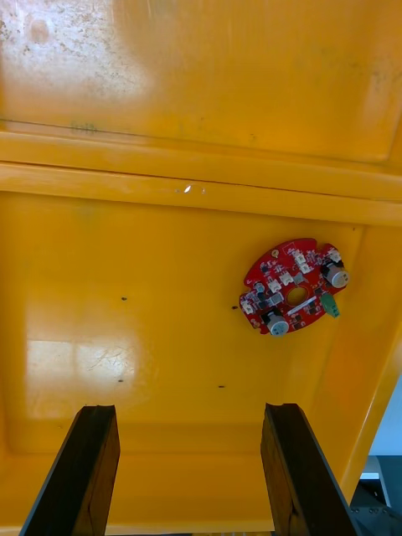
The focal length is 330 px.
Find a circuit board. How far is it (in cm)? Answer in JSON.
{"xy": [272, 283], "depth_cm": 26.5}
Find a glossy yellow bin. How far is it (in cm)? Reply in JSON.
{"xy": [136, 182], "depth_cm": 18.1}
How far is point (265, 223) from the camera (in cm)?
26.2
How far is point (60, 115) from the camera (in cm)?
22.4
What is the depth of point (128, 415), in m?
0.320
